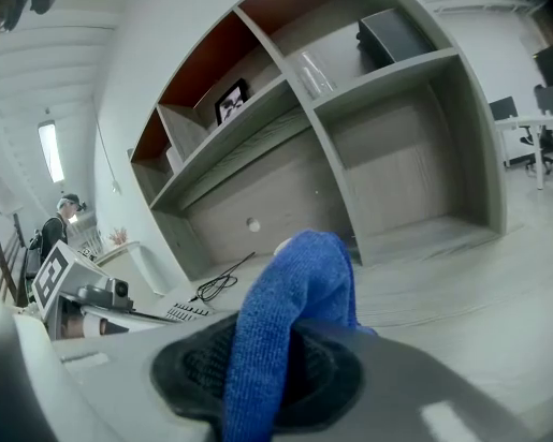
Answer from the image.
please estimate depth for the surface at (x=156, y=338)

4.8 centimetres

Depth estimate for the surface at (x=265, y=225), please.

49.3 centimetres

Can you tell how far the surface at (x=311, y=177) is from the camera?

38.5 centimetres

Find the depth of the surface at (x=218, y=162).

45.0 centimetres

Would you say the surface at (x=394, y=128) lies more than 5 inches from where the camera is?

yes

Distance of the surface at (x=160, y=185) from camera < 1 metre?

yes

